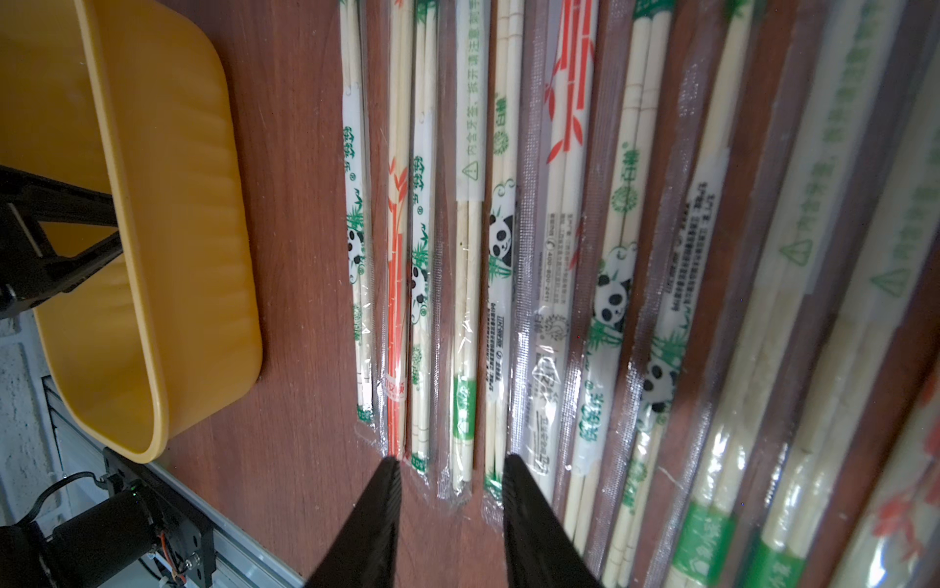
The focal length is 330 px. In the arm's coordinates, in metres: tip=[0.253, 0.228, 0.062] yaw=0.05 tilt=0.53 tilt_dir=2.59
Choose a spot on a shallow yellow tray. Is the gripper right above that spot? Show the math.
Shallow yellow tray: at (115, 117)
Spot straight below the gripper: (511, 402)
Error right in the picture ~ -0.152 m
Error up in the picture ~ 0.108 m
Picture right, in the arm's axes = (cos(yaw), sin(yaw)) = (cos(0.05), sin(0.05)) = (0.999, 0.050)
Picture up, in the arm's axes = (-sin(yaw), cos(yaw)) = (-0.050, 0.999)
Move = error right * picture right + error up * picture up = -0.152 * (0.999, 0.050) + 0.108 * (-0.050, 0.999) = (-0.157, 0.100) m
Target = tip + move = (0.253, 0.228) + (-0.157, 0.100) = (0.096, 0.328) m
Distance to move = sqrt((-0.157)**2 + 0.100**2) = 0.186 m
Lined up (within 0.02 m)? 0.186 >= 0.02, so no
